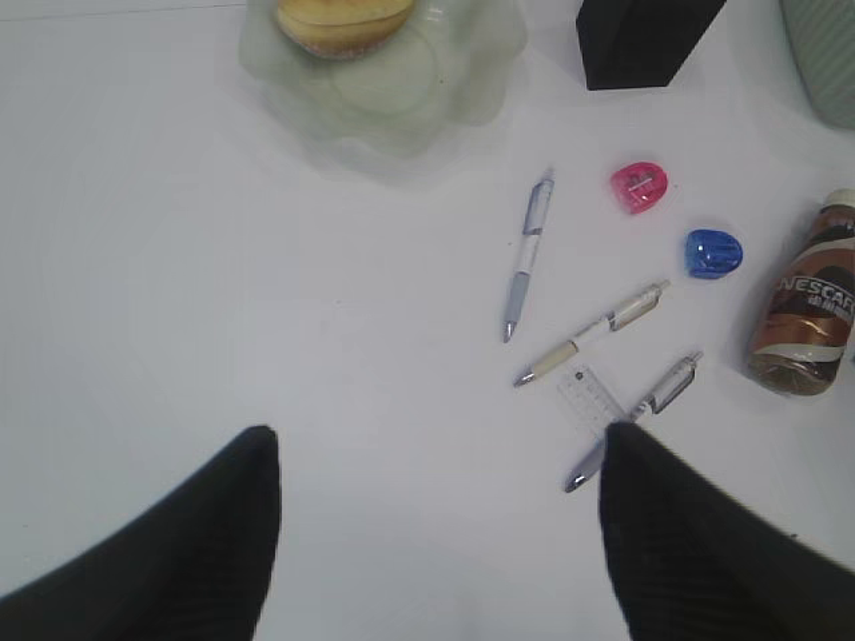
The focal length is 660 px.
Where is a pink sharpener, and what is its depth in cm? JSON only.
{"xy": [639, 186], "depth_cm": 52.2}
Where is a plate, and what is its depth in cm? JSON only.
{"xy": [441, 74], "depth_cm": 55.1}
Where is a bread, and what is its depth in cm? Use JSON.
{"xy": [339, 30], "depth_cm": 49.9}
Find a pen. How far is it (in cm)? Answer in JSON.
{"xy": [539, 203], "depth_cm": 51.9}
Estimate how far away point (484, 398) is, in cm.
48.1
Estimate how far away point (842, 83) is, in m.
0.522
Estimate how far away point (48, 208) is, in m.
0.500
